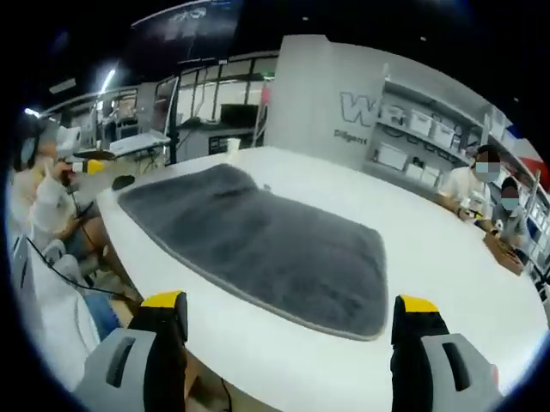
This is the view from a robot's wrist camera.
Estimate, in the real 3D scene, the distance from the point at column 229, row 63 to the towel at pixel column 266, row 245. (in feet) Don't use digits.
fifteen feet
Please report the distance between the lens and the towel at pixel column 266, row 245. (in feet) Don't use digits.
one foot
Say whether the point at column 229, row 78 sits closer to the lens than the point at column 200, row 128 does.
no
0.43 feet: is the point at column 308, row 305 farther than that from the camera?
yes
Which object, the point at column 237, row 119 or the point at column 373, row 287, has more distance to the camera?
the point at column 237, row 119
